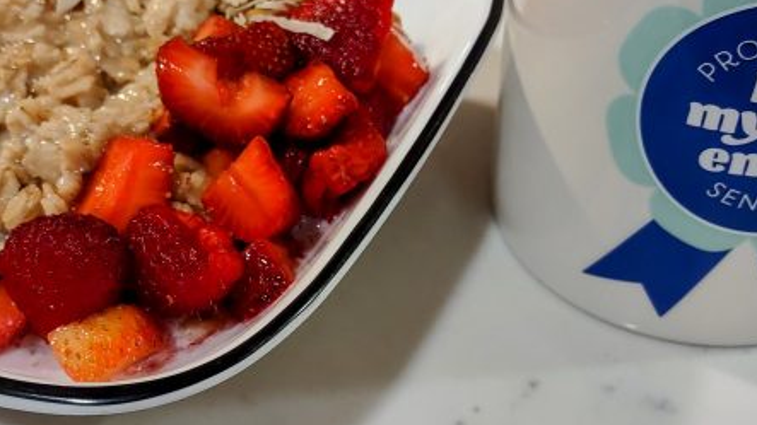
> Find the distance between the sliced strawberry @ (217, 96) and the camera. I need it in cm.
40.8 centimetres
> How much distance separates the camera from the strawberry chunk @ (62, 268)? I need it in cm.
37.1 centimetres
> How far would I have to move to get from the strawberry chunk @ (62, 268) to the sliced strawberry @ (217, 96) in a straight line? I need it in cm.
5.9 centimetres
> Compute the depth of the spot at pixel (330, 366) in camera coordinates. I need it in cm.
38.7 centimetres
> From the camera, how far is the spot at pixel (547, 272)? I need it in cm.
40.2 centimetres
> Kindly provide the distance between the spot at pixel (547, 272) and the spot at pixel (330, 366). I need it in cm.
5.5 centimetres
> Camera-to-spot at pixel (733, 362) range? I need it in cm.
39.0 centimetres
